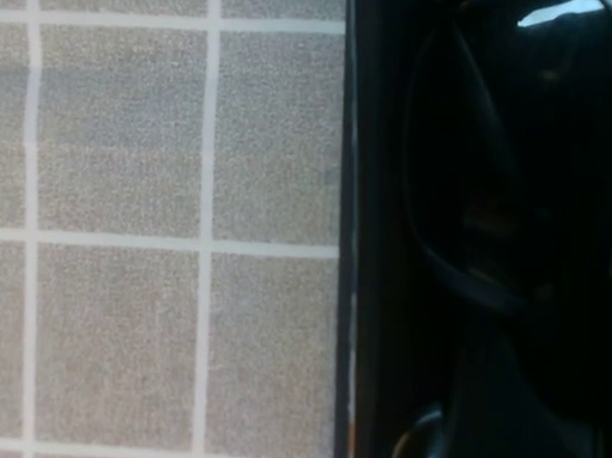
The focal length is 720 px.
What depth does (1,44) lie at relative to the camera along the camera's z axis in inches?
6.42

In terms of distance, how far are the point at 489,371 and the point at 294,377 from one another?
8.1 cm

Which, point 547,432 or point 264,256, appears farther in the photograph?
point 264,256

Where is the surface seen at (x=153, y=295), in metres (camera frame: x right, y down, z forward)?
(-0.035, 0.015, 0.165)

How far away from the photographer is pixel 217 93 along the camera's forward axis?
16.1 centimetres

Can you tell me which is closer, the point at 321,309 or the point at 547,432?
the point at 547,432

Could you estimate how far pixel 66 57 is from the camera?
162 millimetres

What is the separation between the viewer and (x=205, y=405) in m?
0.167

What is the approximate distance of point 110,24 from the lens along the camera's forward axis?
161 millimetres

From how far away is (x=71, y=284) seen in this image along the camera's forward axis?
0.166 m

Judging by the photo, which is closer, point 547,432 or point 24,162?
point 547,432

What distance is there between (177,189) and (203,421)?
5.4 centimetres

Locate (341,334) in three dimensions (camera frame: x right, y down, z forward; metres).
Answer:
(0.008, 0.024, 0.161)

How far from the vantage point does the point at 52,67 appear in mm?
163

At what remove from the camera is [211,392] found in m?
0.166

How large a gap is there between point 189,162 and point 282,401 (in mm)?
59

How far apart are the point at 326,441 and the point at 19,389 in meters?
0.072
